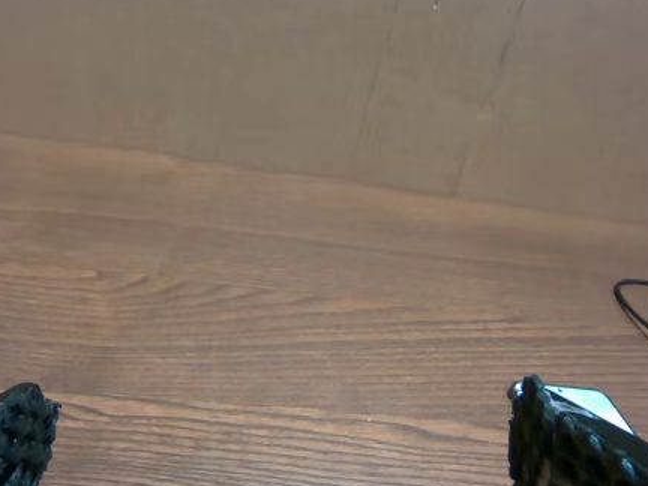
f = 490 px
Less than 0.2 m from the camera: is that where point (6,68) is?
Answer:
no
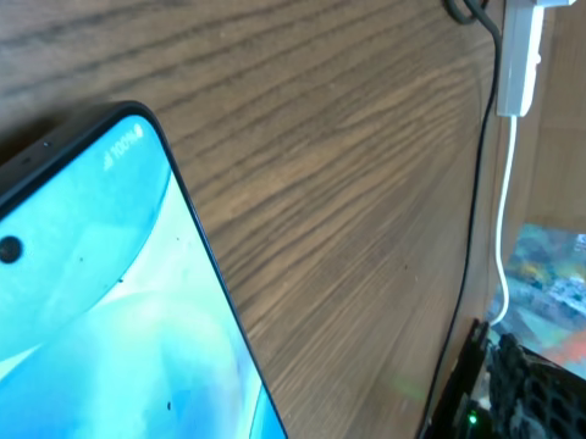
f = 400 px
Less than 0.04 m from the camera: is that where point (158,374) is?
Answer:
no
